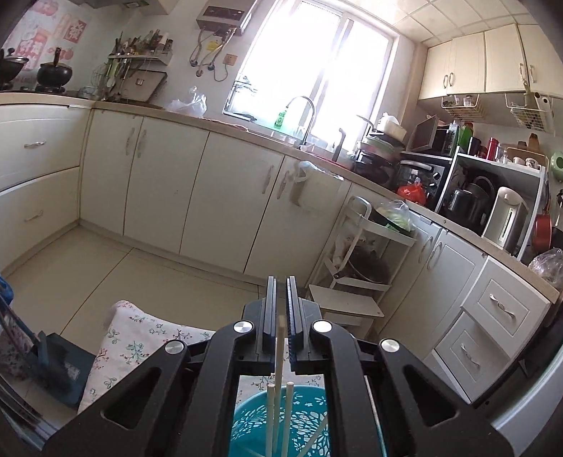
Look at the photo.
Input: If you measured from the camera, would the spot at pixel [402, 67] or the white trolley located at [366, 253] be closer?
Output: That's the white trolley located at [366, 253].
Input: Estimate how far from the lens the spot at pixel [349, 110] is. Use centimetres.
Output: That's 149.2 centimetres.
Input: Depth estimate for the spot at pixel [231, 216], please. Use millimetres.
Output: I'd estimate 1072 millimetres.
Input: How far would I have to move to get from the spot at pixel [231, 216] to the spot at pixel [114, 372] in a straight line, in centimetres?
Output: Estimated: 92.5 centimetres.
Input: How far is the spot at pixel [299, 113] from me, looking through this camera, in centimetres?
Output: I'd estimate 145.2 centimetres.
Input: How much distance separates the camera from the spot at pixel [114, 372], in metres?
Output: 0.184 metres.
